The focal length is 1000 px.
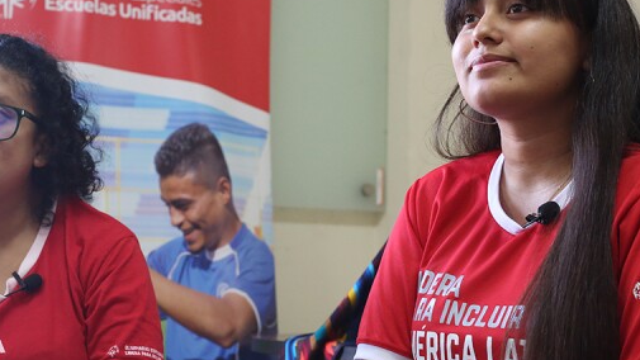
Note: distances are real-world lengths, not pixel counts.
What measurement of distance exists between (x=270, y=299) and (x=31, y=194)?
1305mm

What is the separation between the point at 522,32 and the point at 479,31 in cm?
6

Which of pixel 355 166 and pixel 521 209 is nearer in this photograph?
pixel 521 209

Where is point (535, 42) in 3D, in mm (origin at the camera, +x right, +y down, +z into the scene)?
(281, -180, 1330)

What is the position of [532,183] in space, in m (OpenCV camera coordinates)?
(0.29, 0.00, 1.38)

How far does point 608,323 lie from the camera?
1.18m

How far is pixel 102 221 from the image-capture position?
162 centimetres

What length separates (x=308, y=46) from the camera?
3226 millimetres

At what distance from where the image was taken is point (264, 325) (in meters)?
2.82

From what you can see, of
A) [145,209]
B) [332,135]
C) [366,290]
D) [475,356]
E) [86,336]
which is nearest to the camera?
[475,356]

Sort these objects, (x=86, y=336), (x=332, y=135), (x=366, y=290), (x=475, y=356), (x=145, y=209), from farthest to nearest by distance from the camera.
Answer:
1. (x=332, y=135)
2. (x=145, y=209)
3. (x=366, y=290)
4. (x=86, y=336)
5. (x=475, y=356)

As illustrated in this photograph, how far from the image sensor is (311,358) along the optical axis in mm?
2191

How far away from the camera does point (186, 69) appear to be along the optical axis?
2.81 metres

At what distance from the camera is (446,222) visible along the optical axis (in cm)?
142

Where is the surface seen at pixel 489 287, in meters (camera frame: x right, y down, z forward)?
(0.22, 0.14, 1.30)

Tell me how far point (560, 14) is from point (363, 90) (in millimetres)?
1998

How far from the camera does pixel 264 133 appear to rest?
2953 mm

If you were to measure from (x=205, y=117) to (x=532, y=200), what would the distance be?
5.20 ft

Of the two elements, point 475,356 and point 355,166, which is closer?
point 475,356

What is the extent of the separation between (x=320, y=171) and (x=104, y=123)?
2.61ft

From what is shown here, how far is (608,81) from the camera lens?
51.2 inches

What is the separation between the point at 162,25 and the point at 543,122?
1.63 m

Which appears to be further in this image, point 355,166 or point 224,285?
point 355,166
